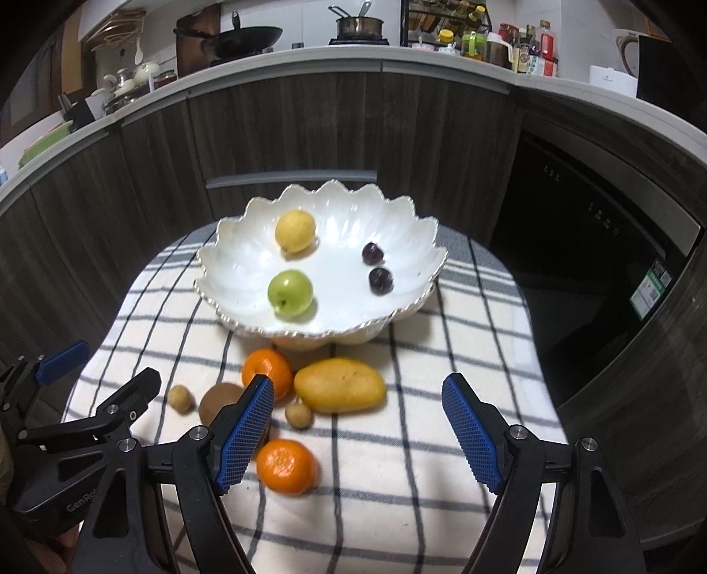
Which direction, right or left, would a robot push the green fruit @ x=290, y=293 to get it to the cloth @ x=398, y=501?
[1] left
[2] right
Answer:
[2] right
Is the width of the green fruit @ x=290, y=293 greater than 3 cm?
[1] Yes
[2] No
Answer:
[1] Yes
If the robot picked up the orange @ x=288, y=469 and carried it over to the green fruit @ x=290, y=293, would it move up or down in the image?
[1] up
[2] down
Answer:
[1] up
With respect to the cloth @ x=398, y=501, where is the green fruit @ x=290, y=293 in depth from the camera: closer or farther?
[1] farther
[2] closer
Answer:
[1] farther
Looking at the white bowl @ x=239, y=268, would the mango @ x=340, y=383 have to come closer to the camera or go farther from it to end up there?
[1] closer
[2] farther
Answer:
[2] farther
